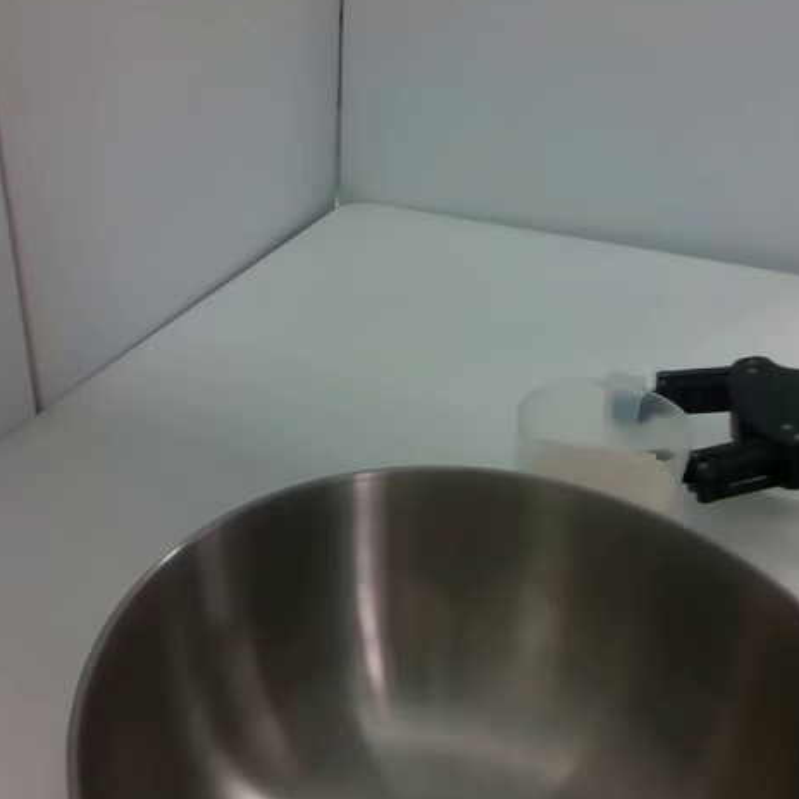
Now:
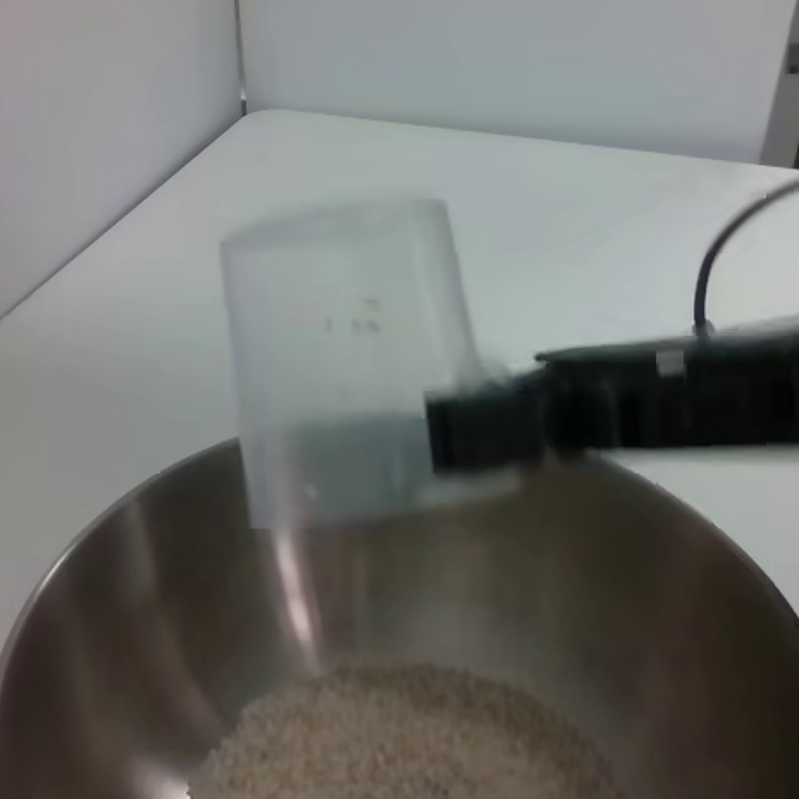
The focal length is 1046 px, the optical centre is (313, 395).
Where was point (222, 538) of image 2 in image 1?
[306, 574]
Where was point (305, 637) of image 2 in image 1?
[377, 686]
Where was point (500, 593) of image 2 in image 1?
[576, 658]
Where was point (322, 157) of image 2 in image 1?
[413, 248]
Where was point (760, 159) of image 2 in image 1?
out of view
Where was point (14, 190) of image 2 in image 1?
[124, 252]
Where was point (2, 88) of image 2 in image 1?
[124, 157]
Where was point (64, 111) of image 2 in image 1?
[177, 184]
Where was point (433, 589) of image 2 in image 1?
[508, 650]
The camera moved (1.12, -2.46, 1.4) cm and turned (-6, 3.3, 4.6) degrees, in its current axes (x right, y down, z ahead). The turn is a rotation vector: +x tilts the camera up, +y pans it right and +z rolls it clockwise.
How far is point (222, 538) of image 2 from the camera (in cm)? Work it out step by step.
In image 1: (306, 574)
Lens distortion: small
Without the rotation = (306, 574) rotated by (6, -3.3, -4.6) degrees = (256, 466)
Parallax in y = 466 − 538 = -72 px
Pixels from centre = 466 − 395 = 71 px
Depth = (focal length × move down − pixels from centre × move ahead) ÷ parallax = (1046 × (-2.46) − 71 × 1.4) ÷ (-72) = (-2573.16 − 99.4) ÷ (-72) = -2672.56 ÷ (-72) = 37.1 cm
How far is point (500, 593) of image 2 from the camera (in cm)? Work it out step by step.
In image 1: (576, 658)
Lens distortion: small
Without the rotation = (576, 658) rotated by (6, -3.3, -4.6) degrees = (524, 523)
Parallax in y = 523 − 593 = -70 px
Pixels from centre = 523 − 395 = 128 px
Depth = (focal length × move down − pixels from centre × move ahead) ÷ parallax = (1046 × (-2.46) − 128 × 1.4) ÷ (-70) = (-2573.16 − 179.2) ÷ (-70) = -2752.36 ÷ (-70) = 39.3 cm
